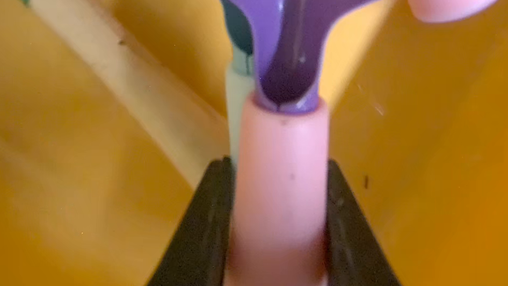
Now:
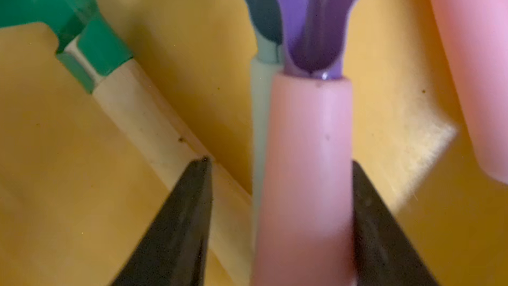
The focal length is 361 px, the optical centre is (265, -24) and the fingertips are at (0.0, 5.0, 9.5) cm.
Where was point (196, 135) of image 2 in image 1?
[135, 37]
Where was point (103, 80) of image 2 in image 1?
out of view
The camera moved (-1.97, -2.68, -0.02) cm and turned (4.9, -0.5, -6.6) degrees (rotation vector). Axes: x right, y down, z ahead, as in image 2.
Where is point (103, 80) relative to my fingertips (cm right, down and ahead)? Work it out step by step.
Same point in image 1: out of view, so can't triangulate
Depth by eye ≈ 12.2 cm
Right of the camera ≈ -5.5 cm
Down from the camera ≈ 3.3 cm
From the fingertips = (right, down, depth) - fingertips = (-5.5, 3.3, 12.2) - (0.0, 5.0, 9.5) = (-5.5, -1.7, 2.7) cm
Between the fingers? no
